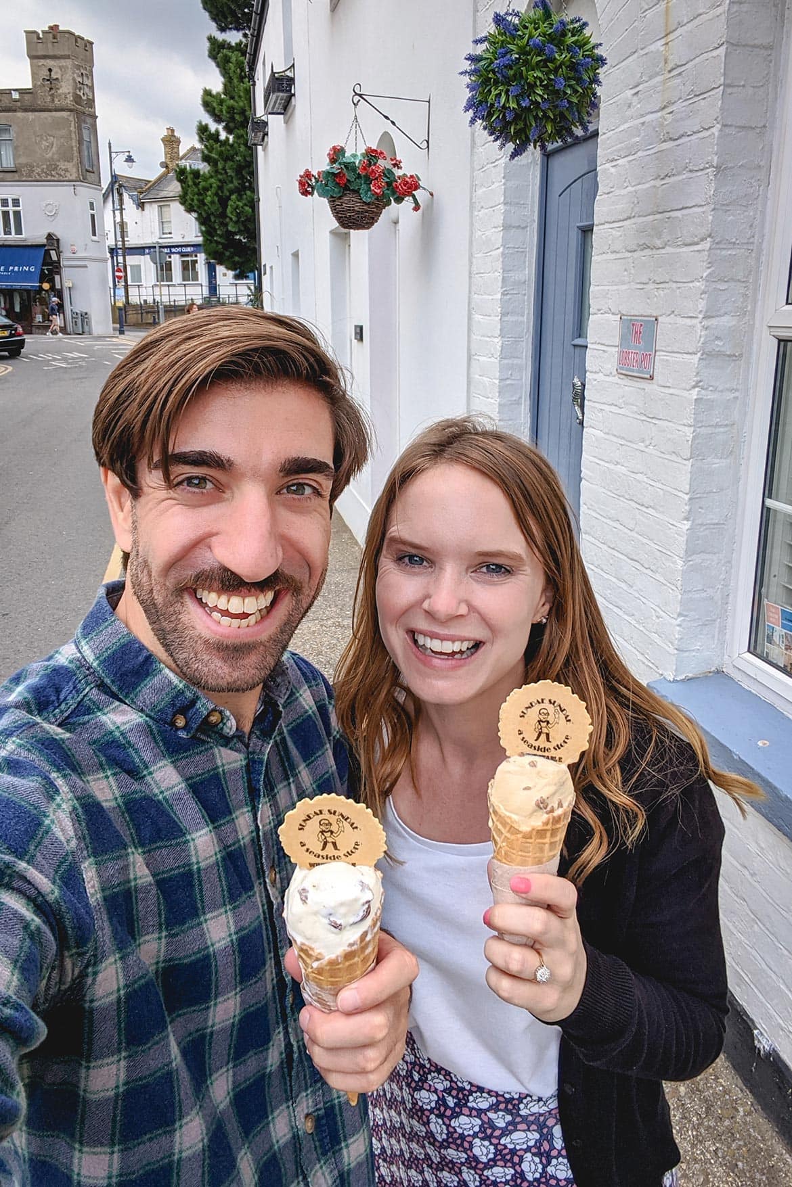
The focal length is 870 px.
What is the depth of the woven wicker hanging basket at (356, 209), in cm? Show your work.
Opposite edges: (328, 206), (385, 206)
Physical size ~ 37.4 cm
Apparent size = 385 - 328 = 57 px
Distance from the camera = focal length * physical size / apparent size = 870 * 37.4 / 57 = 570.8 cm
